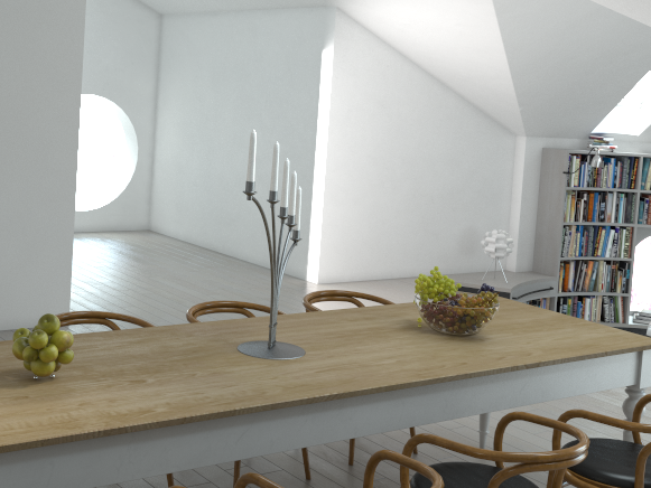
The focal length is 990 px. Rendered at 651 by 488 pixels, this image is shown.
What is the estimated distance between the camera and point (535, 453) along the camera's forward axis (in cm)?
322

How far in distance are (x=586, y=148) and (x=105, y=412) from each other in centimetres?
912

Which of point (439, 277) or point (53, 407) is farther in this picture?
point (439, 277)

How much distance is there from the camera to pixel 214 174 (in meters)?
10.8

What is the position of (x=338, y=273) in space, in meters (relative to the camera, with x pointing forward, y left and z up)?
(9.62, -0.12, -0.28)

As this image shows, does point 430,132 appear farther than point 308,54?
Yes

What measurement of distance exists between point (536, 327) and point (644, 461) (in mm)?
1062

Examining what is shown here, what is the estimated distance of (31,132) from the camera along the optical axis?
679 cm

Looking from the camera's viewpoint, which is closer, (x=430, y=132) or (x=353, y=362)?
(x=353, y=362)

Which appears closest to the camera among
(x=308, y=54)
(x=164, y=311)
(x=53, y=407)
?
(x=53, y=407)

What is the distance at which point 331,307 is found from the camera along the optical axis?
8514mm

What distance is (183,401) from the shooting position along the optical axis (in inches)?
126

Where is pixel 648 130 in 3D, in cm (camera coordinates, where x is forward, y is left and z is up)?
(1112, -354, 126)

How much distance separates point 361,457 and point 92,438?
2451 mm

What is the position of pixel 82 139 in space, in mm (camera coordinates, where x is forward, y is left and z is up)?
(18639, 4645, 1989)

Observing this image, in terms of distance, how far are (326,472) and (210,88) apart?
22.1ft

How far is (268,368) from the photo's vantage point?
3637 millimetres

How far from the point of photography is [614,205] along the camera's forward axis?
438 inches

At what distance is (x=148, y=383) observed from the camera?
11.0 ft

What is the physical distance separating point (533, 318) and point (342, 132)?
189 inches

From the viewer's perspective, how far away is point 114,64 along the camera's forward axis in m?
11.4

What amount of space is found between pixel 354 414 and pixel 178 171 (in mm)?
8242

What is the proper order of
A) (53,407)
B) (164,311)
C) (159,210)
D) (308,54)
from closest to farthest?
(53,407)
(164,311)
(308,54)
(159,210)
